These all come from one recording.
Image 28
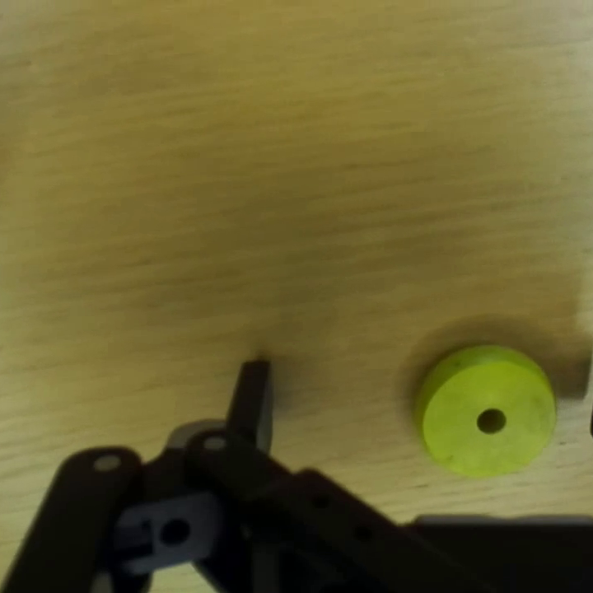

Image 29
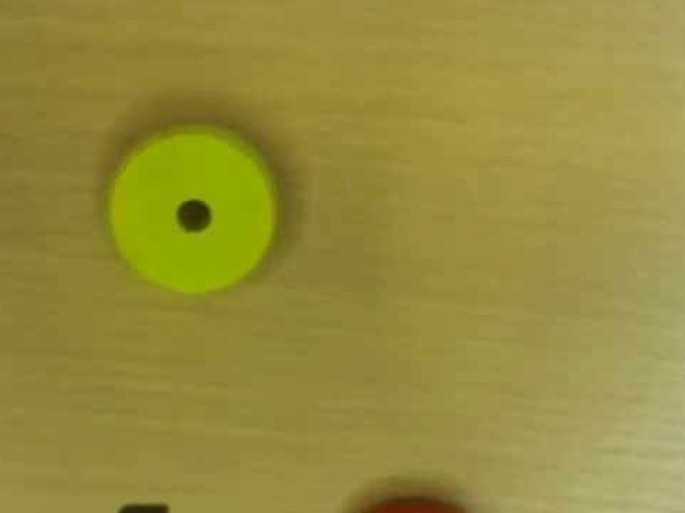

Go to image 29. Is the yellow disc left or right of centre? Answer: left
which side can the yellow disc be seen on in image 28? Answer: right
